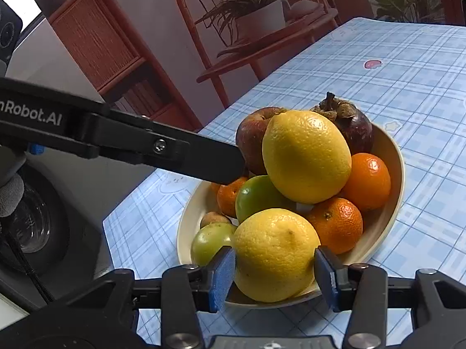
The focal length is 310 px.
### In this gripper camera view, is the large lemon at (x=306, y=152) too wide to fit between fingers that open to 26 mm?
Yes.

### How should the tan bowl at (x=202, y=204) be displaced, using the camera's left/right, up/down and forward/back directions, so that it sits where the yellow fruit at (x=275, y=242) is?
Right 65 mm / down 1 mm / back 150 mm.

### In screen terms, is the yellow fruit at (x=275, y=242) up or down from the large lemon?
Down.

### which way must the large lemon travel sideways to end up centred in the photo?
Left.

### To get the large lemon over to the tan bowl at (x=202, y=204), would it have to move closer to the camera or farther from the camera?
Farther.

